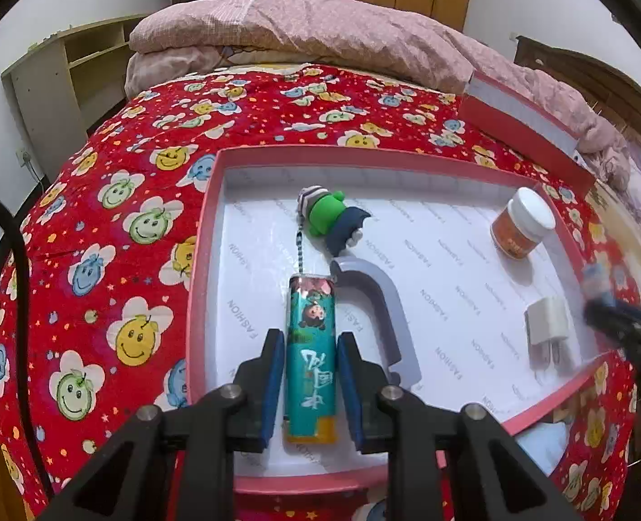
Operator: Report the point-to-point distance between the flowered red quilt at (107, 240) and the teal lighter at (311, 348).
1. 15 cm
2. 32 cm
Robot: 1
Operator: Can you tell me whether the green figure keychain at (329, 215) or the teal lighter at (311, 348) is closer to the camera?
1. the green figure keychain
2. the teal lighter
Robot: 2
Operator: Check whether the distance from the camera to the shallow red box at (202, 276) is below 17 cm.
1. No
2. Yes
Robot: 2
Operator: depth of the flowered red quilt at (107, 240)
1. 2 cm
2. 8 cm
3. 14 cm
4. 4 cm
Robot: 3
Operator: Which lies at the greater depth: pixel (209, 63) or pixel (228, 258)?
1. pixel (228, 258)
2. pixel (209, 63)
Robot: 2
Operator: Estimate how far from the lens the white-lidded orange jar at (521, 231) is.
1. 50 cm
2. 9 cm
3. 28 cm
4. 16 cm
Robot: 4
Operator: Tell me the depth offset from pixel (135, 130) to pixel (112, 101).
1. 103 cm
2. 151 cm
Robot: 1
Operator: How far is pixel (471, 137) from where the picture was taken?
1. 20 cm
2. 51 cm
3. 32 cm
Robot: 3
